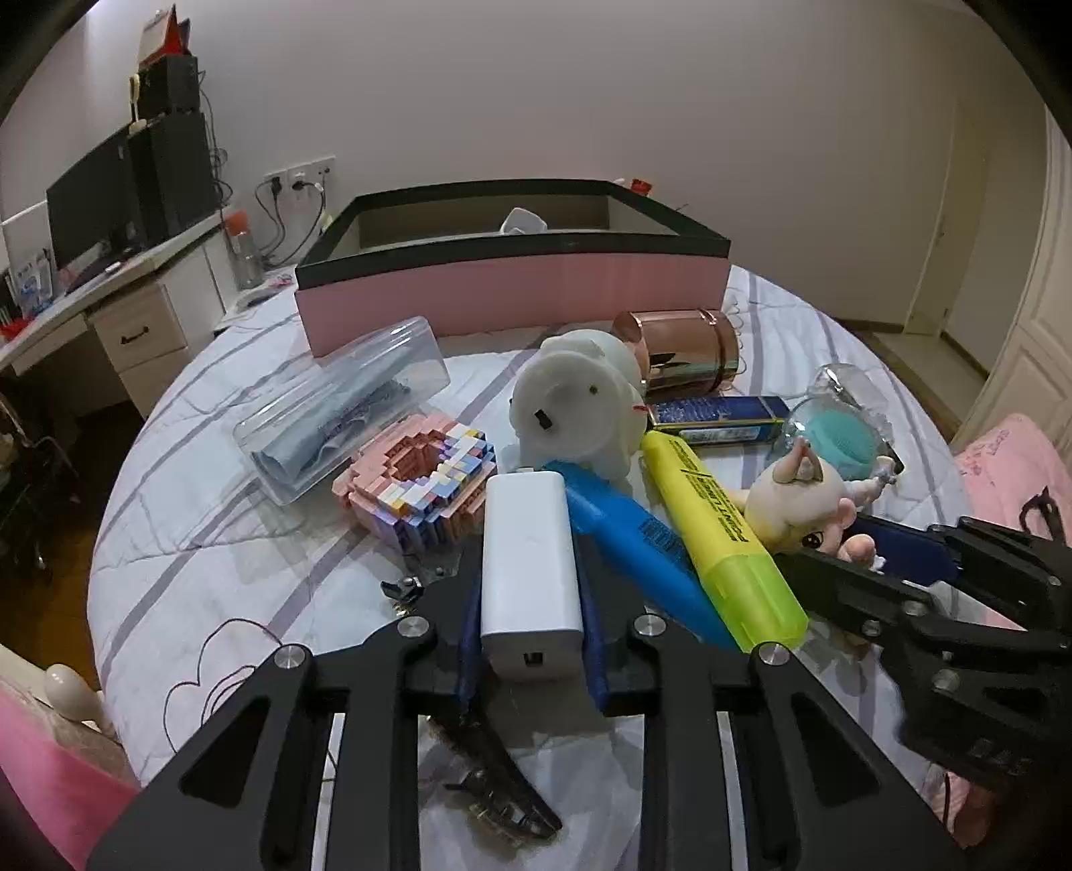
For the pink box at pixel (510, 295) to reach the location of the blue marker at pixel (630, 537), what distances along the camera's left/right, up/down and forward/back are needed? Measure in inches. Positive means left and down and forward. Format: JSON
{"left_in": -1.7, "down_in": 4.5, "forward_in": -4.2}
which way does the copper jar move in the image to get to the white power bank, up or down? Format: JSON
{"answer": "down"}
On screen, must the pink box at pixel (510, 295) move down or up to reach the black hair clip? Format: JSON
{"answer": "down"}
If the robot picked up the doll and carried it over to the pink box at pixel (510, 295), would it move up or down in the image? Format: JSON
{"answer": "up"}
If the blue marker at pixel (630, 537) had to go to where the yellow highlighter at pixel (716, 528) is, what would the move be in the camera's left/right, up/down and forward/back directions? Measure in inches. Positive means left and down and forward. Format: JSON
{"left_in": -1.0, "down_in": -0.1, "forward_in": -0.3}
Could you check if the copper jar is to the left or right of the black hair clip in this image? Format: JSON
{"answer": "right"}
